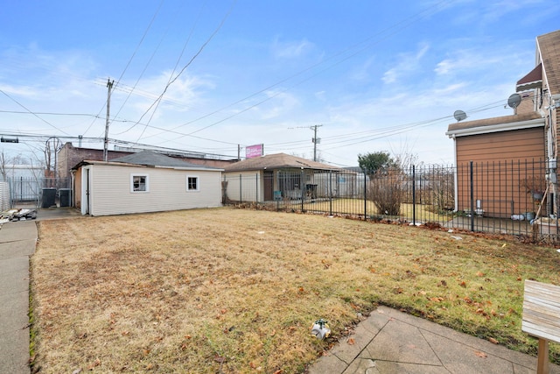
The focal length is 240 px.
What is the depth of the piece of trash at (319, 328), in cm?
232.6
